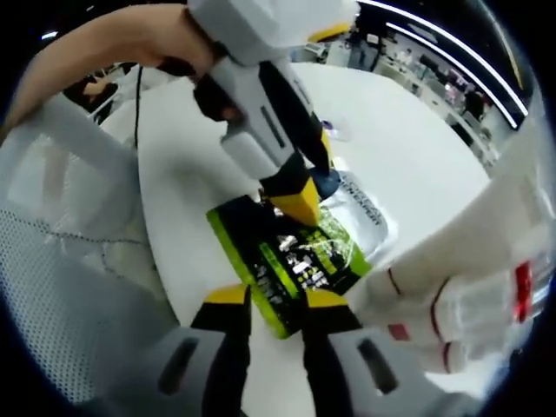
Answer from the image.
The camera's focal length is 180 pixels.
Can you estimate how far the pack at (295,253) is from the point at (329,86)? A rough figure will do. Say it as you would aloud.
forty centimetres

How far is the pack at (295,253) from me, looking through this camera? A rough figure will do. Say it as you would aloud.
fourteen centimetres

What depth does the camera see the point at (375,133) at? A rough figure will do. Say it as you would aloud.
twenty-six centimetres

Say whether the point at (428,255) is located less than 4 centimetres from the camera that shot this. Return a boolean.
false

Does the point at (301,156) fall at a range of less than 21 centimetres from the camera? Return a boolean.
true

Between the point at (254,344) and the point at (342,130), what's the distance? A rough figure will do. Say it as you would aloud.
twenty-eight centimetres

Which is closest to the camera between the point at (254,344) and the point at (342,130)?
the point at (254,344)

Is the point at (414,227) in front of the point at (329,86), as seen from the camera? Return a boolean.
true

